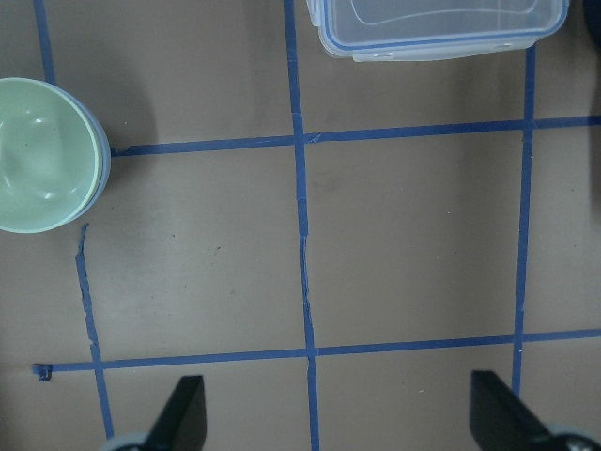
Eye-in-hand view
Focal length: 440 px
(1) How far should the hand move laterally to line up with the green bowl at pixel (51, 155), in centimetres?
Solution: Left: 26.9 cm.
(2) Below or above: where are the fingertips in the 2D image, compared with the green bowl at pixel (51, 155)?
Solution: Below.
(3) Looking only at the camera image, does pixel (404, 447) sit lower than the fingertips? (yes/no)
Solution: Yes.
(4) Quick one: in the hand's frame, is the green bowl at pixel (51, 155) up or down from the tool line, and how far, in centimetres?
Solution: Up: 10.0 cm.
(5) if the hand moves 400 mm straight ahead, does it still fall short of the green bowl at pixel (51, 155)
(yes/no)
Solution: No.
